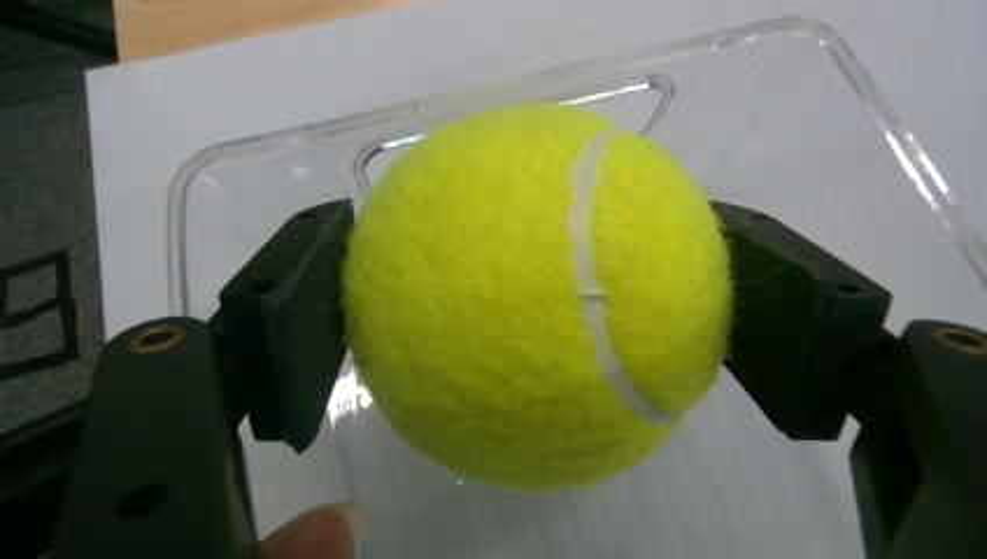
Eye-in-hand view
Operator: Is the untouched tennis ball at (538,294)'s width under 3.3 centimeters?
(1) Yes
(2) No
Robot: 2
